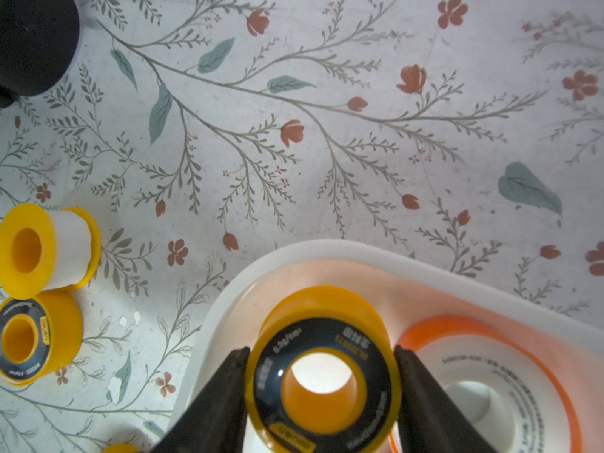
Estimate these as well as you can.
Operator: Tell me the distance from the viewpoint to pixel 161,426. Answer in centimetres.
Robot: ~18.0 centimetres
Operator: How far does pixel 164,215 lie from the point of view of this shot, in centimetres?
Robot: ~18.3 centimetres
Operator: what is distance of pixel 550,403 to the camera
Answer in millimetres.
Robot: ~94 millimetres
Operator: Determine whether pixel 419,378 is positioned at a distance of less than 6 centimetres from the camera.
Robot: no
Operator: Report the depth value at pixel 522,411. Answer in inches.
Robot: ~3.8 inches
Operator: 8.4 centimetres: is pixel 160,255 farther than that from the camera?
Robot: yes
